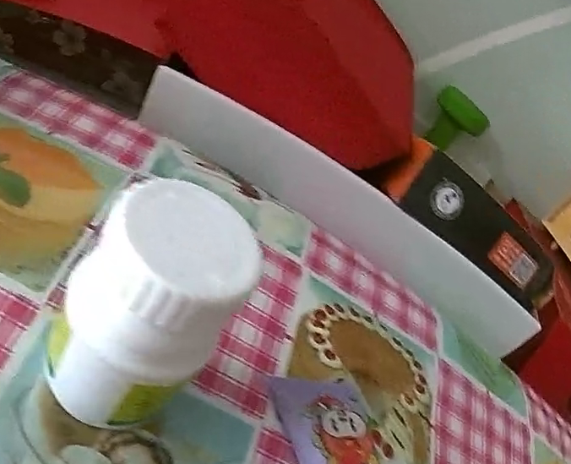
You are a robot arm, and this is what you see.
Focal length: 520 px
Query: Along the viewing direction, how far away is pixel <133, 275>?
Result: It's roughly 14.1 centimeters from the lens.
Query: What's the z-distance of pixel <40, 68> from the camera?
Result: It's roughly 51.7 centimeters from the lens.
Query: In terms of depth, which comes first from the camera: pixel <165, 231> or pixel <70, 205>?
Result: Pixel <165, 231> is nearer the lens.
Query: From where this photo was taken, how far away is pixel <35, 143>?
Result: I'd estimate 29.4 centimeters.
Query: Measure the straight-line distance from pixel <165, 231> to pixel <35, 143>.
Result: About 19.2 centimeters.
